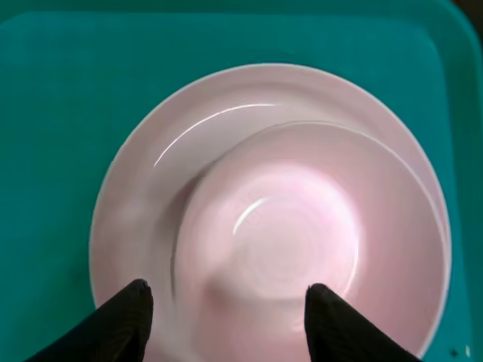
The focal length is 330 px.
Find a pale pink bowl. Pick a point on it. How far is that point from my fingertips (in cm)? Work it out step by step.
Where the fingertips would meet: at (226, 297), depth ~ 9.5 cm
Pale pink bowl: at (311, 212), depth ~ 18.6 cm
Forward = object depth - fingertip depth = 18.6 - 9.5 = 9.1 cm
Right of the fingertips ~ 4.7 cm
Down from the fingertips ~ -1.6 cm
Straight-line distance = sqrt(forward**2 + right**2 + down**2) = sqrt(9.1**2 + 4.7**2 + (-1.6)**2) = 10.4 cm
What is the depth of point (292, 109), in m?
0.184
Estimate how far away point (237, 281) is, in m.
0.177
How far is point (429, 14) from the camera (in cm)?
20.2
